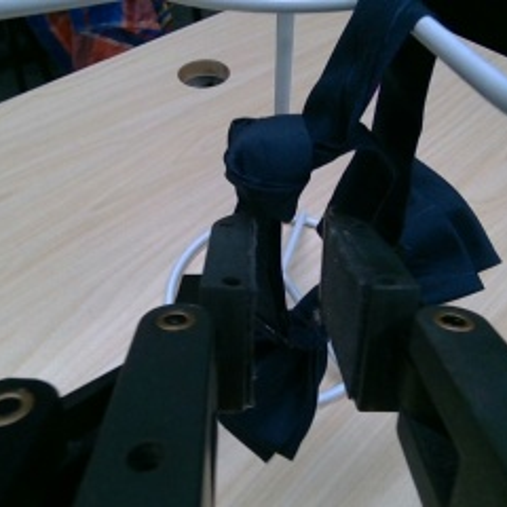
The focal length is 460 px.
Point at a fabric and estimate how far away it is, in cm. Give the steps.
Pixel: (85, 34)
Opposite edges: (43, 44), (165, 23)
Apparent size = sqrt((165 - 43)^2 + (44 - 23)^2) = 124 px
True size ≈ 25.5 cm
Depth = focal length * true size / apparent size = 460 * 25.5 / 124 = 94.6 cm
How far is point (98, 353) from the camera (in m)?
0.260
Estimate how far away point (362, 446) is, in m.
0.232
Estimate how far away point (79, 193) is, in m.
0.336
